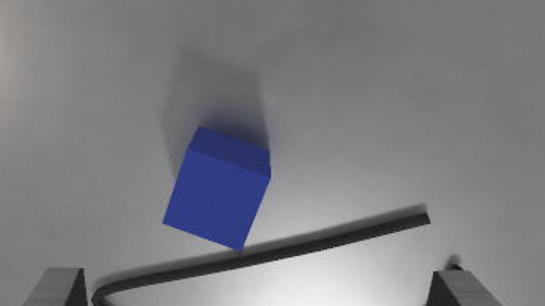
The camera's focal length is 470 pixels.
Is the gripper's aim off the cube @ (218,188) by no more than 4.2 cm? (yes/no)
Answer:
Yes.
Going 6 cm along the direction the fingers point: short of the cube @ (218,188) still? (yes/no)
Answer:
Yes.
